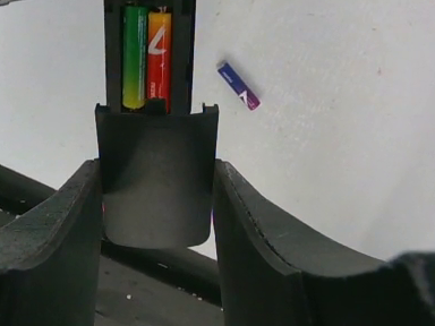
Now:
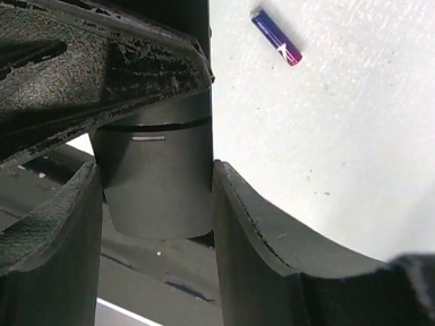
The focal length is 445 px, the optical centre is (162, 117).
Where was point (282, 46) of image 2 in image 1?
[243, 93]
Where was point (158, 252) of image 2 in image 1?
[128, 296]
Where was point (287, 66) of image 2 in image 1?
[247, 111]
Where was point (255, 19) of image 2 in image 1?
[220, 70]
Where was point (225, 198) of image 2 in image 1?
on the gripper
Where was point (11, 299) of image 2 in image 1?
on the gripper
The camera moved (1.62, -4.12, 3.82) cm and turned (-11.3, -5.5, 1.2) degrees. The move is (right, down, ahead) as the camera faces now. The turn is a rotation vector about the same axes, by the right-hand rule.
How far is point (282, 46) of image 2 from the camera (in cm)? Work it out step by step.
In image 1: (243, 93)
Lens distortion: small
With the camera's turn undone = (243, 93) rotated by (11.3, 5.5, -1.2) degrees = (290, -1)
Shift in y = -1 − 46 = -47 px
Pixels from centre = -1 − 117 = -118 px
Depth = (focal length × move down − pixels from centre × move ahead) ÷ shift = (445 × (-4.12) − (-118) × 3.82) ÷ (-47) = (-1833.4 − (-450.76)) ÷ (-47) = -1382.64 ÷ (-47) = 29.4 cm
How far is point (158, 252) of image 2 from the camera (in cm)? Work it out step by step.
In image 1: (128, 296)
Lens distortion: small
With the camera's turn undone = (128, 296) rotated by (11.3, 5.5, -1.2) degrees = (174, 200)
Shift in y = 200 − 252 = -52 px
Pixels from centre = 200 − 117 = 83 px
Depth = (focal length × move down − pixels from centre × move ahead) ÷ shift = (445 × (-4.12) − 83 × 3.82) ÷ (-52) = (-1833.4 − 317.06) ÷ (-52) = -2150.46 ÷ (-52) = 41.4 cm
